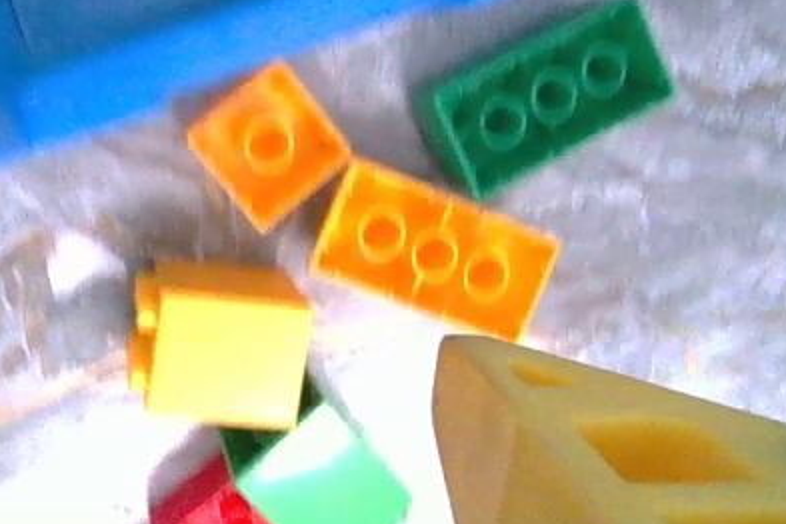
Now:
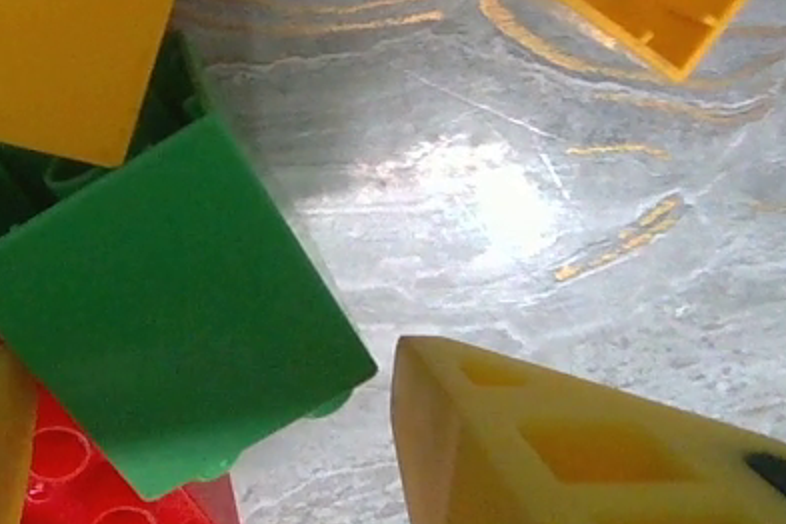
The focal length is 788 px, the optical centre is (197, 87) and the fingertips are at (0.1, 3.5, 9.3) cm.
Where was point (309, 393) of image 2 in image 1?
[385, 518]
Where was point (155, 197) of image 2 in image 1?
[310, 441]
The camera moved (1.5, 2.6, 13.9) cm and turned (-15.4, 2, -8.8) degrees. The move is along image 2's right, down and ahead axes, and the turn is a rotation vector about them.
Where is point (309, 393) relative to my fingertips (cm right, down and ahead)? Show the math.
Match in image 1: (385, 518)
Lens distortion: too large to triangulate
Depth by eye ≈ 8.8 cm
Right of the camera = (x − centre x) × depth / focal length = (309 − 197) × 8.8 / 788 = 1.3 cm
Down from the camera = (y − centre y) × depth / focal length = (393 − 87) × 8.8 / 788 = 3.4 cm
Offset = (right, down, depth) − fingertips = (1.3, 3.4, 8.8) − (0.1, 3.5, 9.3) = (1.2, -0.1, -0.5) cm
Between the fingers? yes
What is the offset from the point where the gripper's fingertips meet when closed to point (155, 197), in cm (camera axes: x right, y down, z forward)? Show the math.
Match in image 1: (310, 441)
Lens distortion: small
Corrected for the turn = (310, 441) rotated by (15.4, -2, 8.8) degrees = (239, 219)
Shift in x = 239 − 155 = 84 px
Pixels from centre = 239 − 197 = 42 px
Depth = (focal length × move right − pixels from centre × move ahead) / shift = (788 × 1.5 − 42 × 13.9) / 84 = (1182 − 583.8) / 84 = 598.2 / 84 = 7.1 cm
Right of the camera = (x − centre x) × depth / focal length = (155 − 197) × 7.1 / 788 = -0.4 cm
Down from the camera = (y − centre y) × depth / focal length = (197 − 87) × 7.1 / 788 = 1.0 cm
Offset = (right, down, depth) − fingertips = (-0.4, 1.0, 7.1) − (0.1, 3.5, 9.3) = (-0.5, -2.5, -2.2) cm
Between the fingers? no
